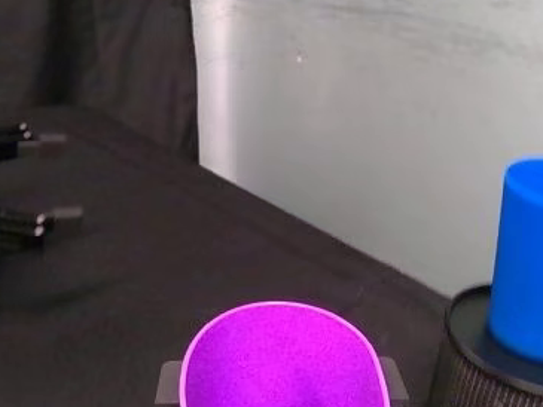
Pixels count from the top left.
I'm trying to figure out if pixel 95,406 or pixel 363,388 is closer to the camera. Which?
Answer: Pixel 363,388.
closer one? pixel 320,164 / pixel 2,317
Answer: Pixel 2,317.
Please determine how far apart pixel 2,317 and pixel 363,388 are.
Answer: 34.8 centimeters.
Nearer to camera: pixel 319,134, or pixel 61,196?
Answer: Pixel 61,196.
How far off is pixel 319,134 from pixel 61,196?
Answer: 45.6 centimeters.
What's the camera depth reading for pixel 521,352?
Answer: 28.5 centimeters.
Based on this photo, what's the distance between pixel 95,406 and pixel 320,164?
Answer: 65.1 centimeters.
